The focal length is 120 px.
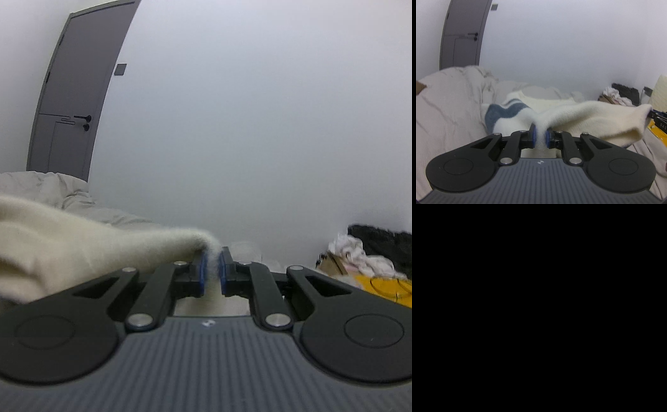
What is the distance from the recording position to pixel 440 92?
1.712ft

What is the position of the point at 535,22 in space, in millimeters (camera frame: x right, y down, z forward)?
(-53, -886, 1117)

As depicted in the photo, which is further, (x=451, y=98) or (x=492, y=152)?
(x=451, y=98)

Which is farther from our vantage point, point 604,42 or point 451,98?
point 604,42

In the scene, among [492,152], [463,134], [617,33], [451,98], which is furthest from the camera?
[617,33]

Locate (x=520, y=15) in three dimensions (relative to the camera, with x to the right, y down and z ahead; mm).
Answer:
(-231, -1001, 1102)

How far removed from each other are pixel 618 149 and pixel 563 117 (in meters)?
0.082

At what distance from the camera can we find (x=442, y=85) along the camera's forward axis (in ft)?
2.013

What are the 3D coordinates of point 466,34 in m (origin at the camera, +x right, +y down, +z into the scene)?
(-1.096, -0.974, 1.280)

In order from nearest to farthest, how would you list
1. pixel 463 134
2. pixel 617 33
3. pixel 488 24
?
pixel 463 134 → pixel 617 33 → pixel 488 24

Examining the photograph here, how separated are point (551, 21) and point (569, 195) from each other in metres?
1.397

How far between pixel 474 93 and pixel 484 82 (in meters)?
0.160

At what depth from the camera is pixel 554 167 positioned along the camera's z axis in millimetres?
56

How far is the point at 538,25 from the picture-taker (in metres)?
1.129

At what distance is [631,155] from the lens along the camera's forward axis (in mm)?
52

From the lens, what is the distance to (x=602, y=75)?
1.206 m

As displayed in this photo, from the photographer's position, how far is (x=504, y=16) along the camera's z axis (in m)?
1.127

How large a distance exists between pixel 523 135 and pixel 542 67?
50.09 inches

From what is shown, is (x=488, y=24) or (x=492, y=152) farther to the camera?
(x=488, y=24)

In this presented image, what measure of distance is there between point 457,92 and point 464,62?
47.92 inches

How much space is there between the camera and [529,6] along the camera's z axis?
3.406 ft

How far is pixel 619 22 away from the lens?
916 mm

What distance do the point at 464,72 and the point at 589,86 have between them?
52.41 inches
